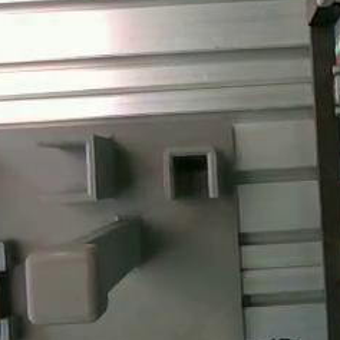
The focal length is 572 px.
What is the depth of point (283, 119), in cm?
37.1
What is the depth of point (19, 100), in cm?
37.1
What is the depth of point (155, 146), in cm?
36.5
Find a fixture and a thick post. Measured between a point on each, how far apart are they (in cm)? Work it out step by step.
Fixture: pixel (173, 283), depth ≈ 36.2 cm
Thick post: pixel (79, 277), depth ≈ 22.3 cm
Gap in the image plane ≈ 4.1 cm
Depth gap = 36.2 - 22.3 = 13.9 cm
Distance = sqrt(gap in the image plane^2 + depth gap^2) = sqrt(4.1^2 + 13.9^2) = 14.5 cm
